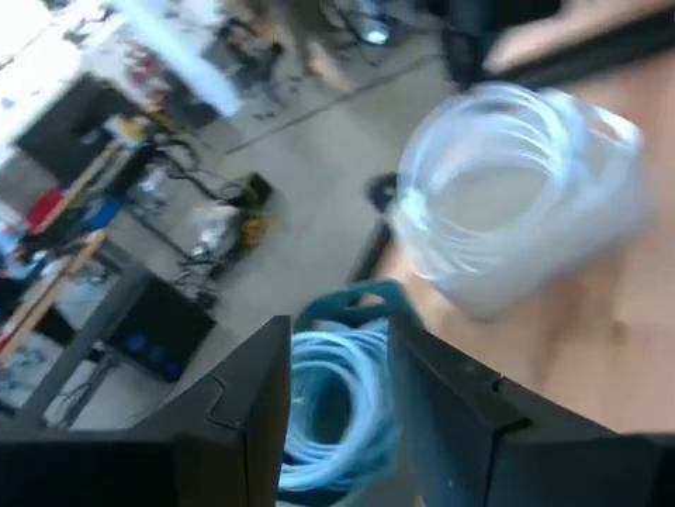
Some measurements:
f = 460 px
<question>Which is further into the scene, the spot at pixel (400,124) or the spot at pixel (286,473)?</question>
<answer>the spot at pixel (400,124)</answer>
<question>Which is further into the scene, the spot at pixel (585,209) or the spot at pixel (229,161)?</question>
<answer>the spot at pixel (229,161)</answer>
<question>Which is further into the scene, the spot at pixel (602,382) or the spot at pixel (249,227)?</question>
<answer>the spot at pixel (249,227)</answer>
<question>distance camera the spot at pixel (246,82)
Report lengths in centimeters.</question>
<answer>roughly 519 cm</answer>
